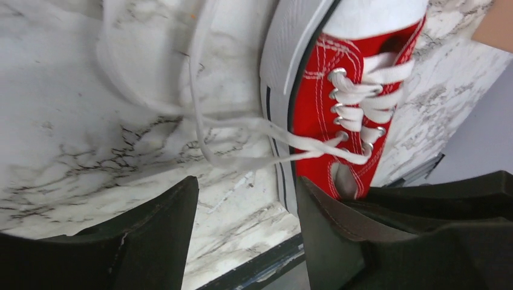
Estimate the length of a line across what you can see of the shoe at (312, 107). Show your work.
Real size ≈ 8.1 cm
Edge pixels: (262, 107), (395, 107)
Size in pixels = 395 - 262 = 133 px
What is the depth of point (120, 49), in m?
0.102
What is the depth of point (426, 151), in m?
0.569
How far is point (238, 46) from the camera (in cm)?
13.3
